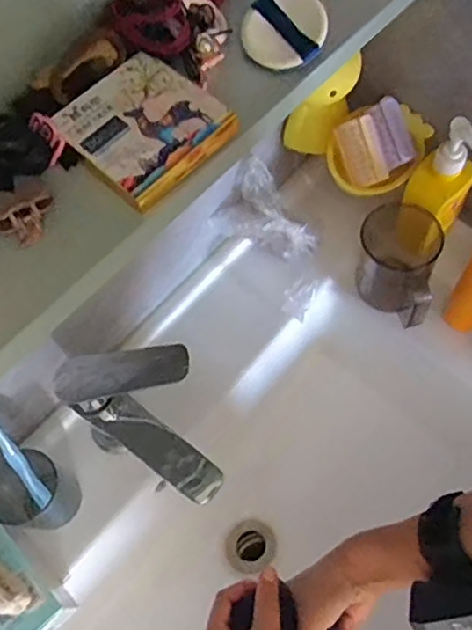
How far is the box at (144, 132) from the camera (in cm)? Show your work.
Edge pixels: (99, 176), (204, 89)
True span ≈ 7.6 cm
Span in pixels = sqrt((204 - 99)^2 + (176 - 89)^2) = 136 px
Focal length ≈ 590 px
Depth = focal length * true span / span in pixels = 590 * 7.6 / 136 = 33.0 cm
